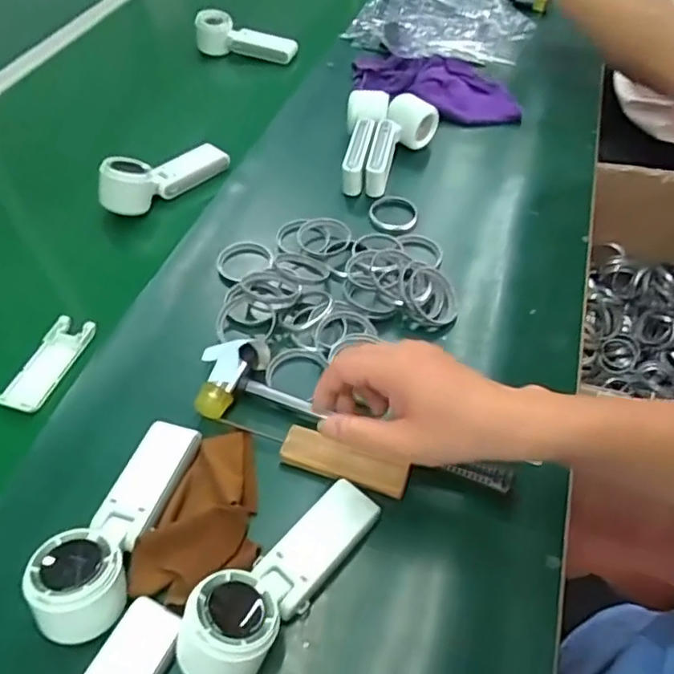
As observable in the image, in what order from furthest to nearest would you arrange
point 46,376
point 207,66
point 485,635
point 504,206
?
1. point 207,66
2. point 504,206
3. point 46,376
4. point 485,635

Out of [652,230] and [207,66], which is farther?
[207,66]

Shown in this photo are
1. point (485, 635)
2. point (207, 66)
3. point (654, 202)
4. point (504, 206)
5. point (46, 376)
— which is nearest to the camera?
point (485, 635)

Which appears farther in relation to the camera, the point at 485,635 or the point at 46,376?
the point at 46,376

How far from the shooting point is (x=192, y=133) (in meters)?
1.06

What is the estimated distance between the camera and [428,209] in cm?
67.8

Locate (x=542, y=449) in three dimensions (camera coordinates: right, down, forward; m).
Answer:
(0.132, 0.073, 0.371)

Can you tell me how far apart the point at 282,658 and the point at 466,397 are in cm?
21.7

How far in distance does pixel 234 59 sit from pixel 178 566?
0.81 meters

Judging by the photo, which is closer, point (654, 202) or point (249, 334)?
point (249, 334)

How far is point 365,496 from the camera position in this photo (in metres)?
0.45

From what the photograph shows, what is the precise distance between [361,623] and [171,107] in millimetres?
951

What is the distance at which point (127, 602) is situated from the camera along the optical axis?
402mm

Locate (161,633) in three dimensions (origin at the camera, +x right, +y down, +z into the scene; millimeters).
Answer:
(-116, 197, 382)

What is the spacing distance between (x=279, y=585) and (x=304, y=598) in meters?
0.02

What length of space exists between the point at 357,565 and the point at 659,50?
768 millimetres

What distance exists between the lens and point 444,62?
83.8cm

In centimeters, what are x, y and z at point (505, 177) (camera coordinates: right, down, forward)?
(21.2, -20.0, 72.4)

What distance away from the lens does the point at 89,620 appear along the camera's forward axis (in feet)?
1.27

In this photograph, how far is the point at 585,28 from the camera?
2.702 ft

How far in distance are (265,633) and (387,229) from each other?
445 millimetres

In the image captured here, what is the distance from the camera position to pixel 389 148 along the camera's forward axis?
0.71 metres

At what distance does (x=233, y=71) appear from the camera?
94.9 cm
